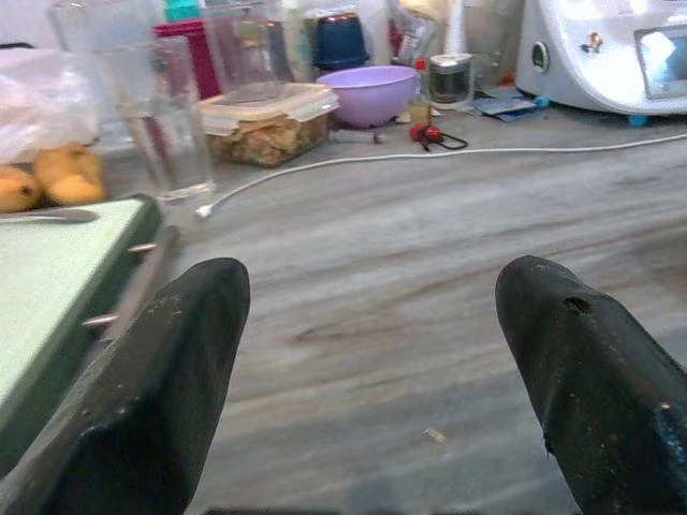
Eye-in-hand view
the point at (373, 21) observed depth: 64 cm
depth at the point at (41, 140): 40 cm
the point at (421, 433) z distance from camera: 18 cm
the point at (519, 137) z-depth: 48 cm
